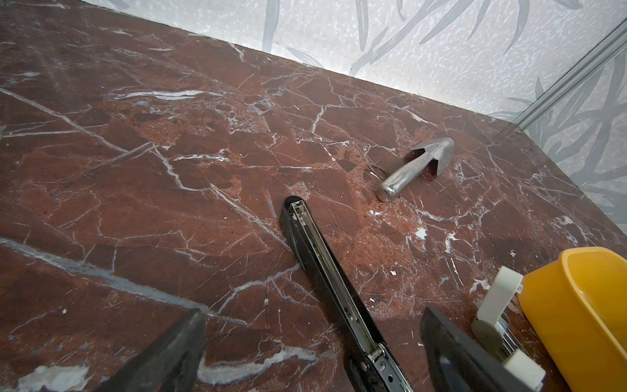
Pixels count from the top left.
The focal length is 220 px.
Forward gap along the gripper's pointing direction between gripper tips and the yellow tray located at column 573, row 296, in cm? Approximately 8.6 cm.
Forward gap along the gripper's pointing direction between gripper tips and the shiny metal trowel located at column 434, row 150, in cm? Approximately 29.2 cm.
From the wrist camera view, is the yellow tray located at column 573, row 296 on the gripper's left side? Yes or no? No.
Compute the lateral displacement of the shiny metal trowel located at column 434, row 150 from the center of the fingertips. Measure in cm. 20.6 cm right.
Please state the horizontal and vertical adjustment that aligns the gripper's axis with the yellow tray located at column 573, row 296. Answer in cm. 25.7 cm right, 9.1 cm down.
